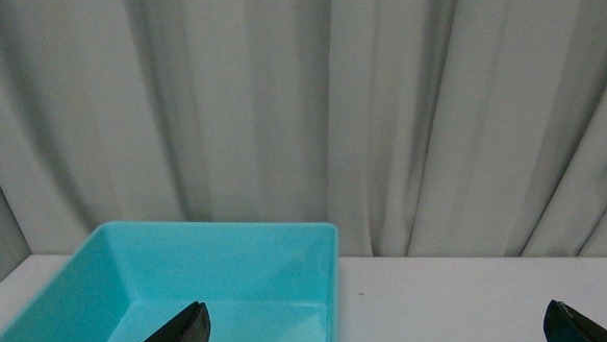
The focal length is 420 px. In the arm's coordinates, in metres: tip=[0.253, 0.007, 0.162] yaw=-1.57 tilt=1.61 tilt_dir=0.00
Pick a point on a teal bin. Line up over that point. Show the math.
Teal bin: at (333, 275)
Spot straight below the gripper: below the image
Error right in the image: about -0.003 m
Error up in the image: about 0.223 m
Image right, in the arm's axes = (cos(yaw), sin(yaw)) = (cos(-1.57), sin(-1.57)) = (0.001, -1.000)
Image up, in the arm's axes = (-sin(yaw), cos(yaw)) = (1.000, 0.001)
Move = error right * image right + error up * image up = -0.003 * (0.001, -1.000) + 0.223 * (1.000, 0.001) = (0.223, 0.003) m
Goal = tip + move = (0.253, 0.007) + (0.223, 0.003) = (0.476, 0.010) m
Distance to move = sqrt(0.223^2 + 0.003^2) = 0.223 m
Lined up already (within 0.02 m)? 0.223 >= 0.02, so no
